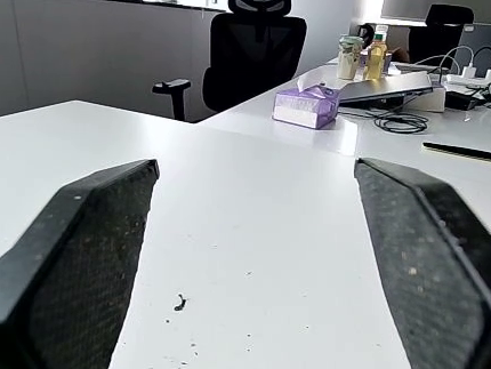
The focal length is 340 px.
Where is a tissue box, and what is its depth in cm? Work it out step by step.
Pixel: (312, 106)
Edge pixels: (274, 107), (337, 107)
Size in the image = 337 - 274 = 63 px
Physical size ~ 12.5 cm
Depth = focal length * physical size / size in the image = 340 * 12.5 / 63 = 67.5 cm
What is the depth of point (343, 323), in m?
0.233
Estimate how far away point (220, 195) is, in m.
0.379
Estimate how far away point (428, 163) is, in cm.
52.1
